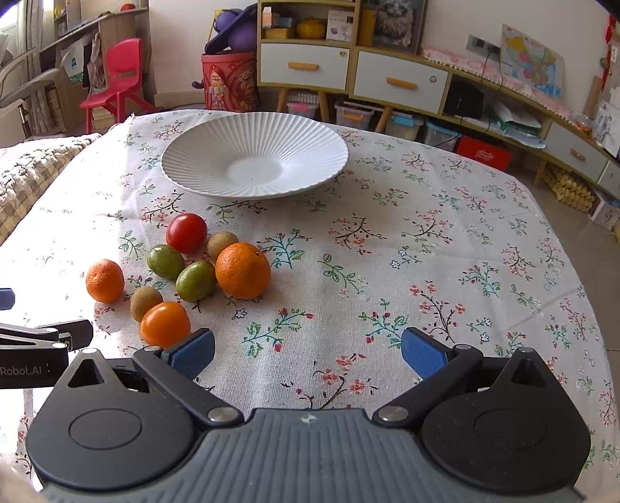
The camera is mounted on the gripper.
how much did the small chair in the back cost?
Can't tell its price from a photo.
What's the 3D distance the red chair near column 120, row 74 to the orange tomato near column 166, row 324? Measure in cm.
159.6
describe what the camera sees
A dark gripper with blue pads is over a table with a floral cloth, where a cluster of small round fruit and veg sits near a large white ribbed dish, with a red chair and white-drawer cabinets behind.
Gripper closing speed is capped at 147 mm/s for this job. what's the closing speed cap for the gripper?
It's capped at 147 mm/s.
Work out which of the white ribbed plate near column 310, row 136 and the red bin near column 229, row 81 is closer to the camera.
white ribbed plate
Camera distance of the red chair near column 120, row 74? Measure in cm.
101.9
how about point column 217, row 56, is it farther than 60 cm from the camera
Yes
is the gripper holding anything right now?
No, there's nothing between its fingers.
